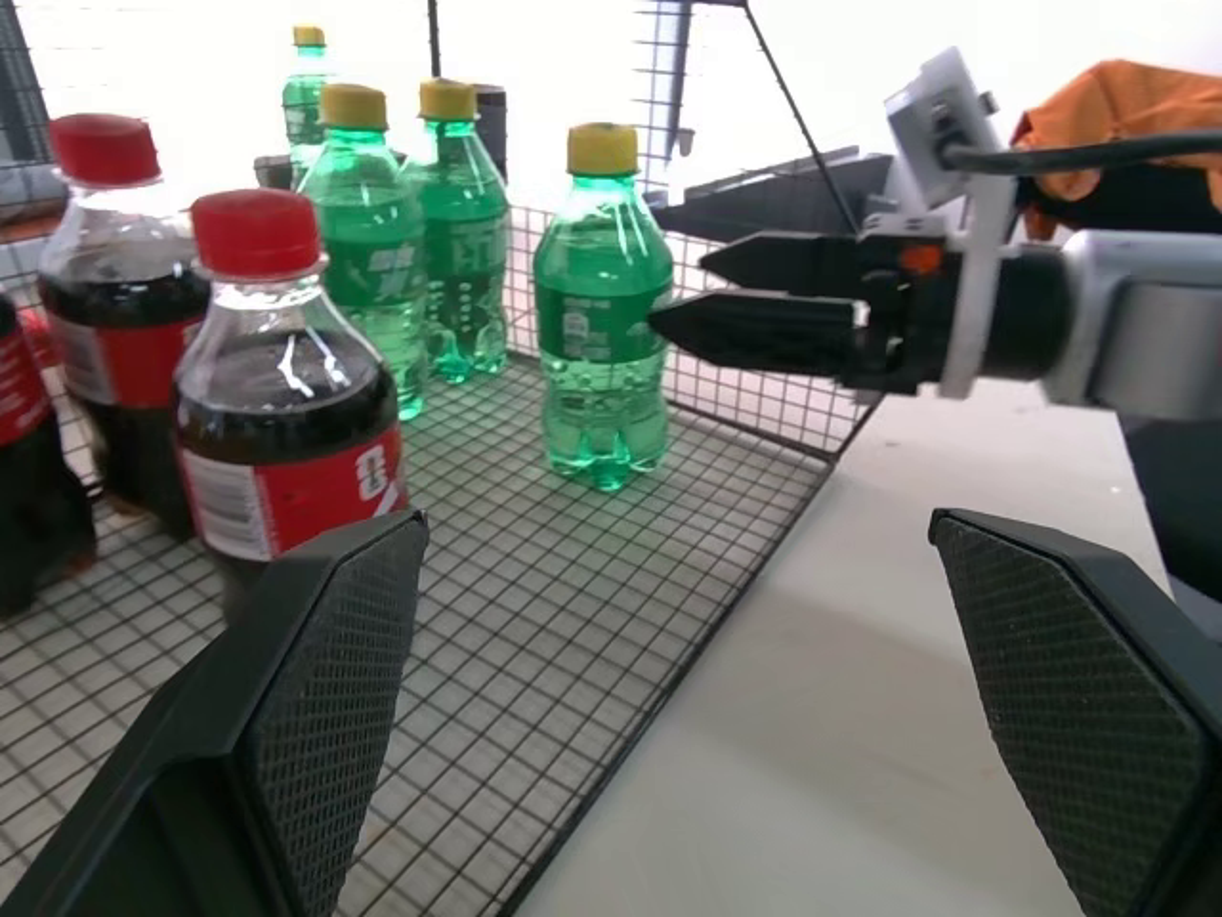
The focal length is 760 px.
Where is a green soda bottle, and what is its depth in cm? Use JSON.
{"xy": [371, 220], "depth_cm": 34.1}
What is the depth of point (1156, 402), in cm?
24.0
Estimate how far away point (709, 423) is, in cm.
43.3
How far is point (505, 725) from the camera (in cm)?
25.0
